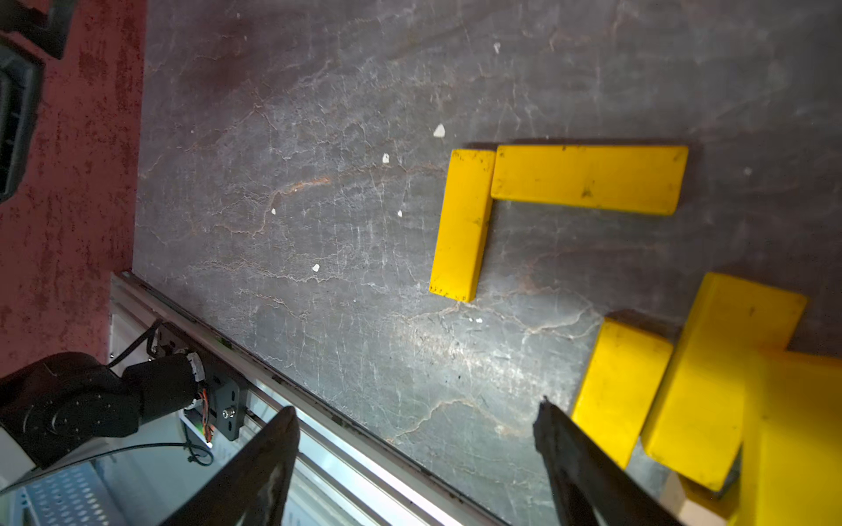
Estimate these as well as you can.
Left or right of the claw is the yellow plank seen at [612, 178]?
right
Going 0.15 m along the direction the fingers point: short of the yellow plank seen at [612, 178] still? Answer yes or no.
no
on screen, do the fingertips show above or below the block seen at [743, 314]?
below
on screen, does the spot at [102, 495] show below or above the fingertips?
below
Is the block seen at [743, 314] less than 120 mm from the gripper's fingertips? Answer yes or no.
no
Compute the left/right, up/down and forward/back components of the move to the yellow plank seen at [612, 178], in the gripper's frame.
0.101 m to the right, then 0.054 m up, then 0.093 m forward
